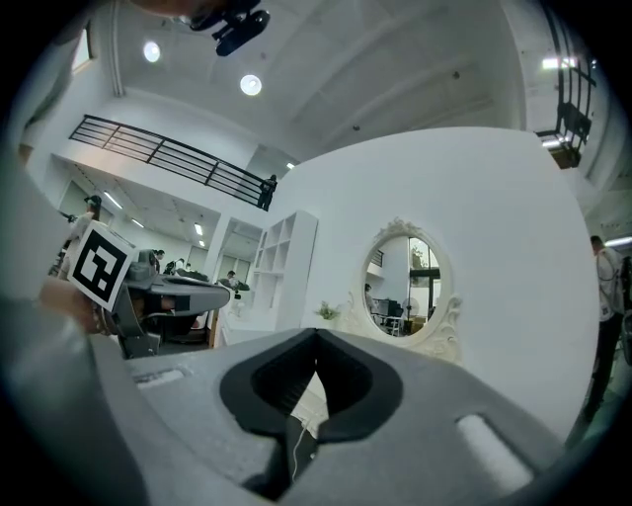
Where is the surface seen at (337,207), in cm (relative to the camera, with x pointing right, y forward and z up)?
(19.8, 139.7, 44.4)

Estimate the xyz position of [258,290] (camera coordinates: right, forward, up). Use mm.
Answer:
(-731, 1762, -464)

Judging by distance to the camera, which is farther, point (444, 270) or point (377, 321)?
point (377, 321)

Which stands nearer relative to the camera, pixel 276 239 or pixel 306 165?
pixel 276 239

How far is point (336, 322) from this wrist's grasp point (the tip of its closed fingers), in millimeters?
994

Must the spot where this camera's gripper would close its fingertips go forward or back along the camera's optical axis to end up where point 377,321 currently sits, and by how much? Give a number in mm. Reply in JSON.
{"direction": "forward", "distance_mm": 687}

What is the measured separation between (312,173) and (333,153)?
45.7 cm

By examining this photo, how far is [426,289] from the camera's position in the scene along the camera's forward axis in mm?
644

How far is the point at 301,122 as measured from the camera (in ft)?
12.155

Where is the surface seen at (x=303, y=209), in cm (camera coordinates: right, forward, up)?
(-17.9, 198.5, 60.2)

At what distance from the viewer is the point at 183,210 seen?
2.994 meters

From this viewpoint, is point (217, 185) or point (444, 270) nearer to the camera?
point (444, 270)

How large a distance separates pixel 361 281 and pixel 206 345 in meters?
2.527

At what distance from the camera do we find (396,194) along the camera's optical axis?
2.995 feet

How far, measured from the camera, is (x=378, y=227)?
96.1cm

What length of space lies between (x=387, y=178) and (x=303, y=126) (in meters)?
4.522

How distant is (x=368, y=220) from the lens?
3.428 feet

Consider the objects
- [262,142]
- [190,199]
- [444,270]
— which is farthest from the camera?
[262,142]

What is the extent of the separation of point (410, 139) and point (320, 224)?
1.137 metres

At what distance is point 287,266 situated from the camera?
51.65 inches

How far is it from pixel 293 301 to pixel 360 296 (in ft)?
2.156

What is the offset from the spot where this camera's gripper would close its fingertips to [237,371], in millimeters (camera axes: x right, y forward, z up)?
(-25, -60, 5)

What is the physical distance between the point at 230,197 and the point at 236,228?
1047 millimetres

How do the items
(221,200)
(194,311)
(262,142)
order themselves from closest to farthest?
1. (194,311)
2. (221,200)
3. (262,142)

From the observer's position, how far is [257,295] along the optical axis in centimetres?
174.5

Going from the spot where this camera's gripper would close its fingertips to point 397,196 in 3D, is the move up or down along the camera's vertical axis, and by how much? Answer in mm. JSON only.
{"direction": "up", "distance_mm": 438}

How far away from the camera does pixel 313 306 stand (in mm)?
1237
